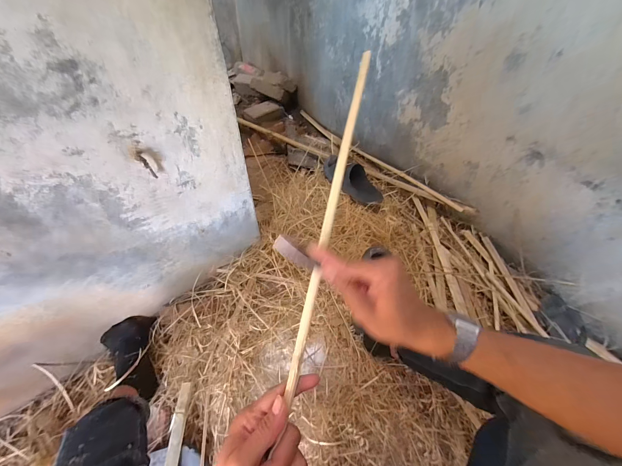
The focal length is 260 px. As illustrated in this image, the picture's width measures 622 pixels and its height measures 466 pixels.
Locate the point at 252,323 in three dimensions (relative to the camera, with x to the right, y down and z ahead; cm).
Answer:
(-17.8, 27.5, 79.2)

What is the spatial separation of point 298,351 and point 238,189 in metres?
0.46

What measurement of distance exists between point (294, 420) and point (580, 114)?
101.4 cm

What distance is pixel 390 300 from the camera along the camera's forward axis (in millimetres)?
269

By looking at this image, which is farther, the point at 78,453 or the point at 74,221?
the point at 74,221

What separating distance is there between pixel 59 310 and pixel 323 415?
0.64 meters

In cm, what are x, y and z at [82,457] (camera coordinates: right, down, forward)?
(-31.0, 30.5, 35.5)

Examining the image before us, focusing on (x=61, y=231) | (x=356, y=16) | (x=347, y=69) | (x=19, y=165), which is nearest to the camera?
(x=19, y=165)

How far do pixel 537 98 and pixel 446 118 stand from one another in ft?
0.80

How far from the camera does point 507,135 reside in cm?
76.5

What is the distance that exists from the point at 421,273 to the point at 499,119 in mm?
510

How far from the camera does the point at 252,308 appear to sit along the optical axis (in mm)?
813

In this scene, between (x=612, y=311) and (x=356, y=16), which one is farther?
(x=356, y=16)

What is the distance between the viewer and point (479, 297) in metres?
0.85

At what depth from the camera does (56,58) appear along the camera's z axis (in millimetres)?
312

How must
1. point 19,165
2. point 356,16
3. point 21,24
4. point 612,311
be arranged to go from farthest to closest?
point 356,16 > point 612,311 > point 19,165 > point 21,24

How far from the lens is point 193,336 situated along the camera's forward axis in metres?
0.75

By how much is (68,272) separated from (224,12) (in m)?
1.62

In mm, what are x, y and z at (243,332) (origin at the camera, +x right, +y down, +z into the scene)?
(-199, 292, 770)

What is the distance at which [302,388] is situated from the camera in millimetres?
273

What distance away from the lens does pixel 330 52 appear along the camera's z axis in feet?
3.79

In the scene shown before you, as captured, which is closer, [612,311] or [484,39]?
[484,39]

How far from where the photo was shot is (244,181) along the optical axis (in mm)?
637
